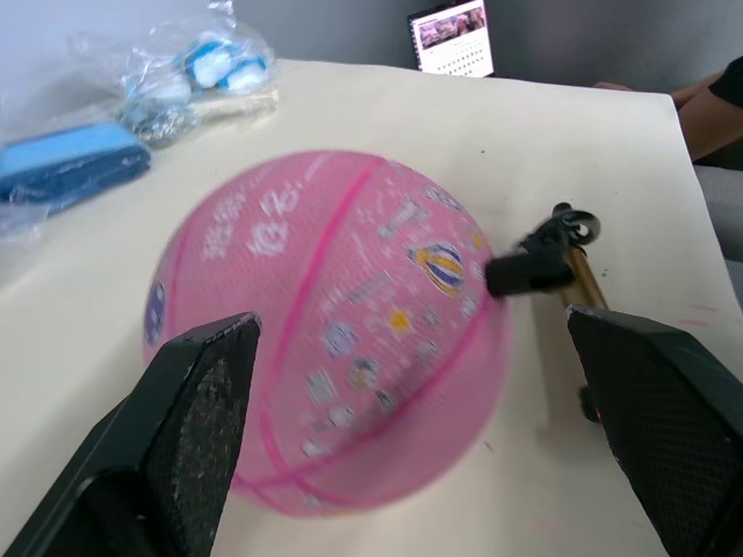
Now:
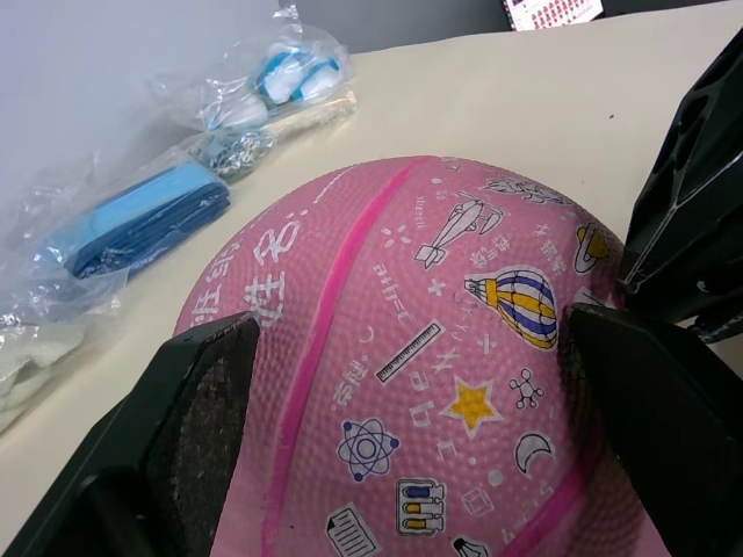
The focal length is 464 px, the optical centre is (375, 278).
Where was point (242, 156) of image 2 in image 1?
[165, 127]
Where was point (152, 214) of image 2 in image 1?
[69, 164]
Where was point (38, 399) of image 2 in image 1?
out of view
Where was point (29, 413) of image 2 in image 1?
out of view
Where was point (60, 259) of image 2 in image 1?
out of view
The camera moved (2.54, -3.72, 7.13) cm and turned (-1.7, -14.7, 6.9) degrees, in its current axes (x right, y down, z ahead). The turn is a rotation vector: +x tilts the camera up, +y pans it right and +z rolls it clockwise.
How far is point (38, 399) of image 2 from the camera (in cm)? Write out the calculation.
In image 1: out of view, so can't triangulate
Depth by eye ≈ 35.8 cm
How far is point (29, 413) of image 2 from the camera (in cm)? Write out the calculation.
In image 1: out of view, so can't triangulate
Depth by eye ≈ 35.7 cm
